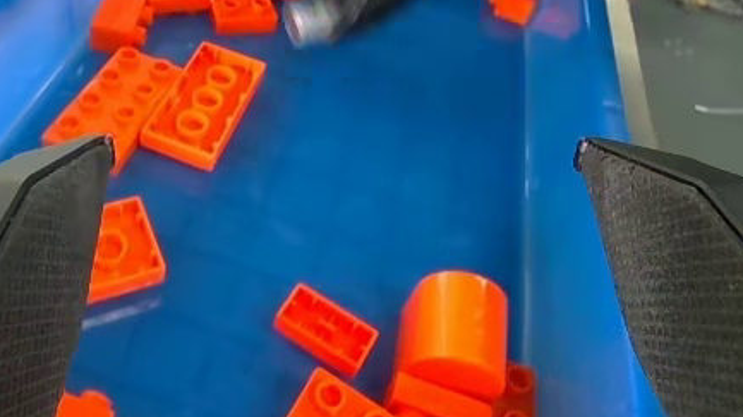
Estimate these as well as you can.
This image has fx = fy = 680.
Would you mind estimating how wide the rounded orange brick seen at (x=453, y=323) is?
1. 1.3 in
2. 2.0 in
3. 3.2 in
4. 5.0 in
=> 1. 1.3 in
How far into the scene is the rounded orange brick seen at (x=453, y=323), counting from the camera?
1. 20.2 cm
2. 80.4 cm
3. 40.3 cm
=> 1. 20.2 cm
